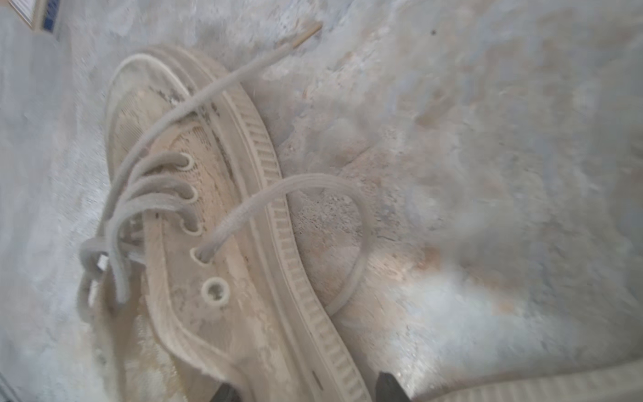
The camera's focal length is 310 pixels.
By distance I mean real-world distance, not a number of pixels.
Q: Report the point-to-point distance between the spot at column 129, row 8 and the spot at column 391, row 196.
A: 24.6 centimetres
Q: Which is more close to camera, the spot at column 129, row 8 or the spot at column 425, row 288?
A: the spot at column 425, row 288
Q: Is the separation between the spot at column 391, row 196 and the camera under 19 centimetres? (yes/no)
A: yes
Q: whether the spot at column 511, row 36 is farther from the viewer than the spot at column 370, row 56
(yes/no)
A: no
Q: is the spot at column 532, row 53 behind the spot at column 391, row 345 depth-wise
(yes/no)
A: no
Q: dist the spot at column 511, row 36 to the spot at column 391, row 345?
A: 13.7 centimetres
